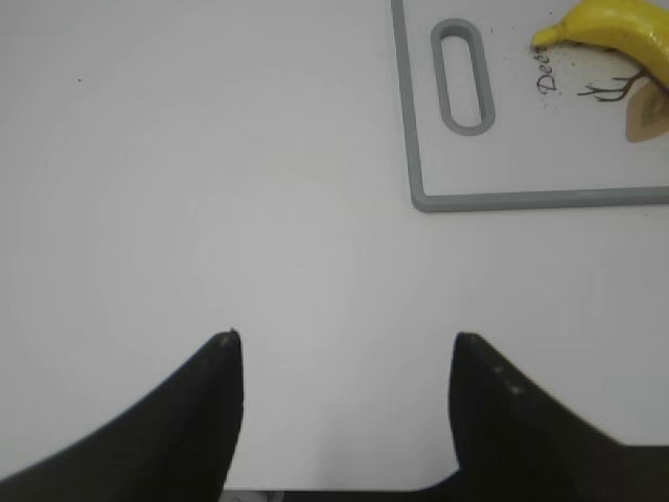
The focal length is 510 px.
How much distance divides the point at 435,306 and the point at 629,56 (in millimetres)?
254

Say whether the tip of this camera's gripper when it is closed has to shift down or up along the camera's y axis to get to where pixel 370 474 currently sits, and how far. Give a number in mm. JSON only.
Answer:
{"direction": "down", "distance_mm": 101}

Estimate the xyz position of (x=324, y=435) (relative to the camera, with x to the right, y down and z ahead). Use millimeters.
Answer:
(-7, 115, 299)

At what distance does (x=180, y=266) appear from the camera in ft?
1.12

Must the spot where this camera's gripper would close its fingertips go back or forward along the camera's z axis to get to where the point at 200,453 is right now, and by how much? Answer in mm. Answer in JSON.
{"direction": "back", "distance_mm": 24}

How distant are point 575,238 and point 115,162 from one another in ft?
1.07

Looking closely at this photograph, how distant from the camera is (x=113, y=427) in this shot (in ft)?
0.26

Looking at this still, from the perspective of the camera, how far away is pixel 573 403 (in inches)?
3.46

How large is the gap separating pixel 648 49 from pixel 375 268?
0.26 meters

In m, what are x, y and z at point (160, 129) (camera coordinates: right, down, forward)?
(-0.132, -0.080, 0.385)

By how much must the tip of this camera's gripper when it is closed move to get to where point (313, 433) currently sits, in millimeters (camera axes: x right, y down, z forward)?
(-16, 82, 179)

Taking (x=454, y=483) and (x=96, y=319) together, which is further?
(x=96, y=319)

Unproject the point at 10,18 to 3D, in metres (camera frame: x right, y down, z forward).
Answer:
(-0.273, -0.183, 0.432)

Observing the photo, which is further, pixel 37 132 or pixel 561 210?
pixel 37 132

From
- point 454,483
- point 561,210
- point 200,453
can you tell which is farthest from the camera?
point 561,210

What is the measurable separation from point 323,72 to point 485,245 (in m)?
0.18

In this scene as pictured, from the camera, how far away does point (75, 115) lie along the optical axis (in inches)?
15.40

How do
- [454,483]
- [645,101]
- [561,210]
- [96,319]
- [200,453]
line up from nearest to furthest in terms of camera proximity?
[200,453] → [454,483] → [96,319] → [561,210] → [645,101]

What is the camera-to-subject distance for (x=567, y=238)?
0.35 metres

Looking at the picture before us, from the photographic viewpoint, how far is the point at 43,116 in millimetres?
391

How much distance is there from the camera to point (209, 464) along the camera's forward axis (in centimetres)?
10.1

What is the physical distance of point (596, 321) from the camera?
0.32 metres

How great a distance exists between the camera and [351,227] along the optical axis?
0.35 meters

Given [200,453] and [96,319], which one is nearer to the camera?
[200,453]

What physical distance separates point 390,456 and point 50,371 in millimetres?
210

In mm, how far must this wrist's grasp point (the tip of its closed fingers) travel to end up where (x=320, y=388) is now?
198

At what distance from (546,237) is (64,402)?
0.32 m
